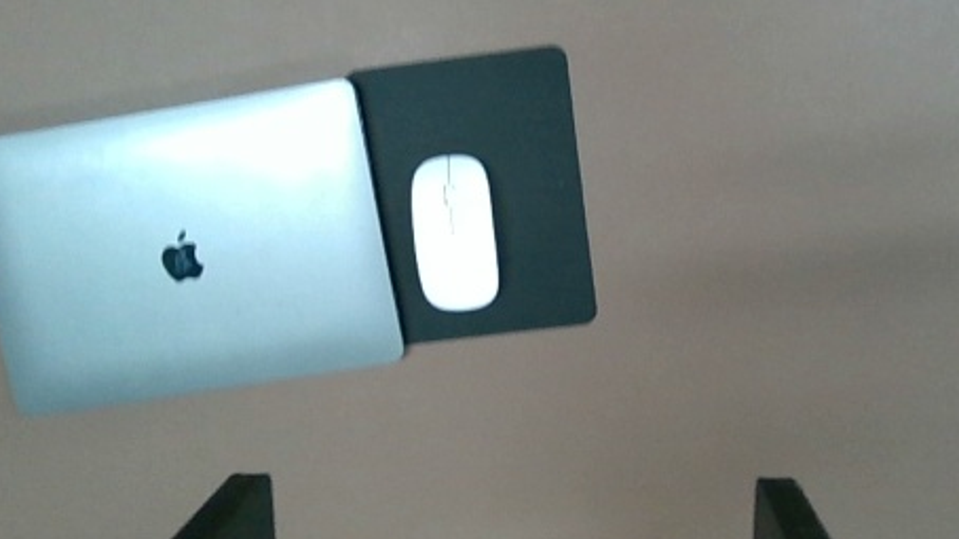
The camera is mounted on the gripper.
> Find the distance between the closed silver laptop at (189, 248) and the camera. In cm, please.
Estimated at 60.0 cm.
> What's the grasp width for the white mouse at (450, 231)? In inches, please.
Approximately 2.2 in.
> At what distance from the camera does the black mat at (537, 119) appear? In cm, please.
59.8 cm or so.
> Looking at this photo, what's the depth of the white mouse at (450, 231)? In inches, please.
The depth is 23.2 in.
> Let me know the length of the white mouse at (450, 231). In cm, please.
My estimate is 11.4 cm.
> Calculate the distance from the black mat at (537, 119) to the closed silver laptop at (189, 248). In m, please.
I'd say 0.274 m.
